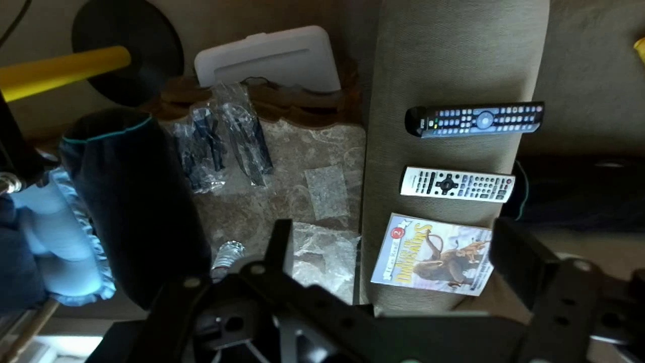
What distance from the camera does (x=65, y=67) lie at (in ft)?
3.284

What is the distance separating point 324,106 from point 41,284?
3.176ft

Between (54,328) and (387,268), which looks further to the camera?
(54,328)

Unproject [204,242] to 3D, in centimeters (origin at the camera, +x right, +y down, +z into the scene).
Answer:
(-27.8, 13.7, 85.2)

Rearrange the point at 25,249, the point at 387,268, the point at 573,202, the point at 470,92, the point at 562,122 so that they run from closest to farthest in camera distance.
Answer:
1. the point at 470,92
2. the point at 387,268
3. the point at 573,202
4. the point at 562,122
5. the point at 25,249

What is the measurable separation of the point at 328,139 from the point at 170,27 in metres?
0.769

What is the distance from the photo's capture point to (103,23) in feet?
3.841

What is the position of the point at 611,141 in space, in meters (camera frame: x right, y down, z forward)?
(0.658, -0.095, 0.850)

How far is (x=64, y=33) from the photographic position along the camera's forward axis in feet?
3.969

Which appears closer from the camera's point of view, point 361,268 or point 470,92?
point 470,92

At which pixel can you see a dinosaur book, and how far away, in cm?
(436, 254), 69.1 cm

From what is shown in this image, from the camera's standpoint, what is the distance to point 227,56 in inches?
44.70

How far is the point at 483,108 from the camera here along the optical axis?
55.5 cm

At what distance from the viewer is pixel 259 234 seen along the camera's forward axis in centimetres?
86.4

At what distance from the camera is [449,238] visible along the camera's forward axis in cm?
67.8

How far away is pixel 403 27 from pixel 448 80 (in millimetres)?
106

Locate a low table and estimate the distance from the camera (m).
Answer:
(282, 146), 0.764 m

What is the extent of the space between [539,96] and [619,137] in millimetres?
217

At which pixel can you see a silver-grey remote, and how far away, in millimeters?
(457, 184), 615 millimeters

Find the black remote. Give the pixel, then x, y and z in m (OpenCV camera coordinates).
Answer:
[476, 120], at (0.230, -0.096, 0.561)

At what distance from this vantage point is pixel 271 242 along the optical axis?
13.7cm
